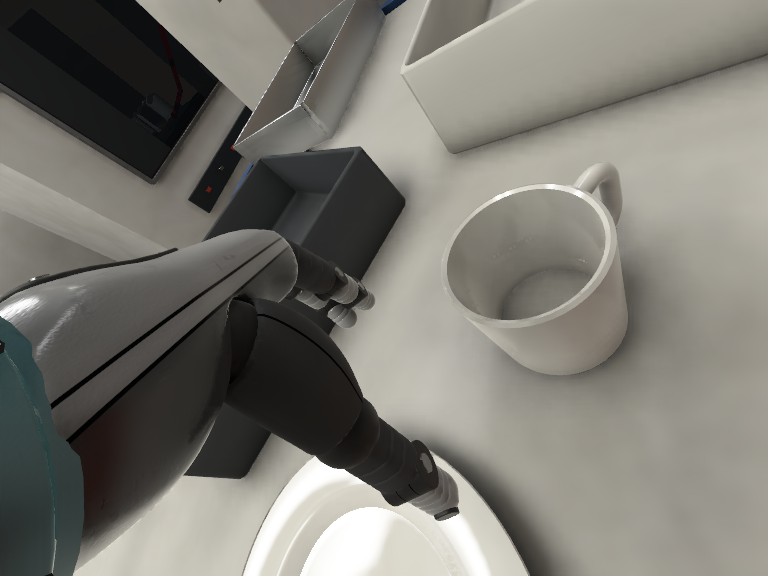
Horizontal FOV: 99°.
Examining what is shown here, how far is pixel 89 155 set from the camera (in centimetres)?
239.2

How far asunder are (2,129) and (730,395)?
337.5 centimetres

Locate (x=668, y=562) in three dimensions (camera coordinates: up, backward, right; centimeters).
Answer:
(-12.8, -15.3, 13.2)

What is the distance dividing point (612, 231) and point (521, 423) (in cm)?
13.4

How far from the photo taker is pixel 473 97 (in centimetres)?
31.3

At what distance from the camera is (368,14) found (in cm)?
70.3

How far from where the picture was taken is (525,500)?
19.6cm

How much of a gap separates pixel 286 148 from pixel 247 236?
65.0 centimetres

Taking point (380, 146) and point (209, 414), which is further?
point (380, 146)

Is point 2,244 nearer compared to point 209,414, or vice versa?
point 209,414

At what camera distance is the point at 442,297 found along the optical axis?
0.301 metres

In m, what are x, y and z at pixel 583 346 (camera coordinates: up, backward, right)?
(-0.031, -0.174, 0.105)

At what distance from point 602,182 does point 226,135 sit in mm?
3665

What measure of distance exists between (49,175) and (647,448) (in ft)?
10.741

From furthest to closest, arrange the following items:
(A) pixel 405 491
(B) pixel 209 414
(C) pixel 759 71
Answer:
(C) pixel 759 71 > (A) pixel 405 491 > (B) pixel 209 414

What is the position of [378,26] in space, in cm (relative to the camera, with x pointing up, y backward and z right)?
(57.6, -72.8, -1.2)

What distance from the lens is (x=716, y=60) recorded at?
23.7cm

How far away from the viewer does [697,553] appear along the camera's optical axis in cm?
15.0

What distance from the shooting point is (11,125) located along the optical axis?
2106 millimetres

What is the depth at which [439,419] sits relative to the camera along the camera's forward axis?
25.0cm

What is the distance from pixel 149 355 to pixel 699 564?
0.762 ft

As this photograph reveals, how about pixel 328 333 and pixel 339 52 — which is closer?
pixel 328 333

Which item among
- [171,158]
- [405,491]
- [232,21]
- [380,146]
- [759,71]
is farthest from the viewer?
[171,158]
